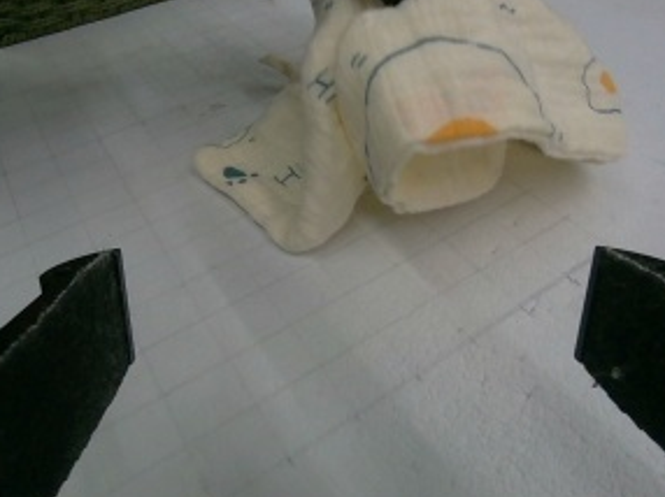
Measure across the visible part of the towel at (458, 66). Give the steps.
Actual size ~ 15.0 cm
Edges: (245, 130), (575, 32)
Apparent size = sqrt((575 - 245)**2 + (130 - 32)**2) = 344 px
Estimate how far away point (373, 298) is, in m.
0.181
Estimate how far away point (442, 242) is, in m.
0.197
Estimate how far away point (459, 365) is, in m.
0.161
